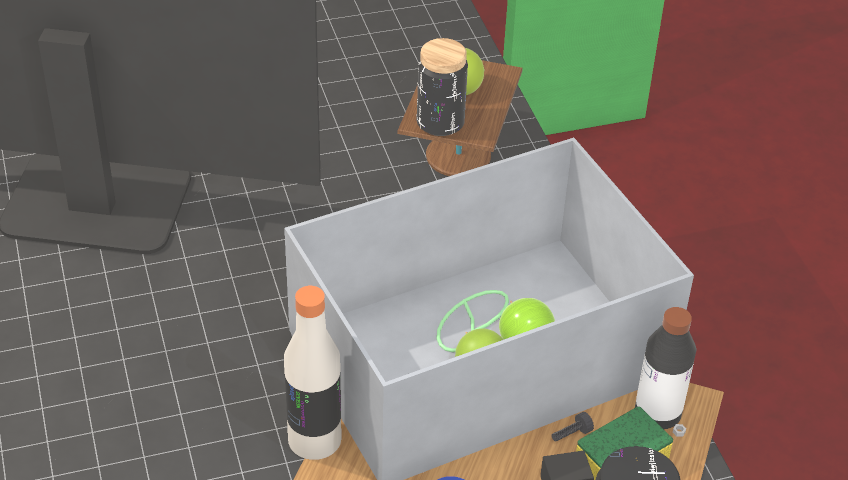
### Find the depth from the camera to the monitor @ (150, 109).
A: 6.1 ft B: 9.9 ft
A: 6.1 ft

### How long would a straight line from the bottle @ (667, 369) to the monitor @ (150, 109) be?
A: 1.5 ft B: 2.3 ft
B: 2.3 ft

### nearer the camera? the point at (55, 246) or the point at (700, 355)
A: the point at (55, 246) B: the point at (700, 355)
A: the point at (55, 246)

